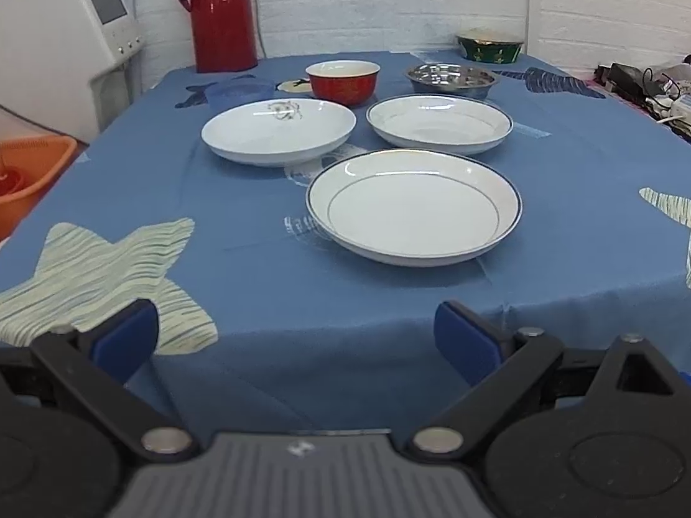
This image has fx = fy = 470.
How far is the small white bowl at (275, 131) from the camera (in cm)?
53.5
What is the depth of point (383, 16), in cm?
102.2
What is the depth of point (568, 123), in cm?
58.3
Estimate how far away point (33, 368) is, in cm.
8.1
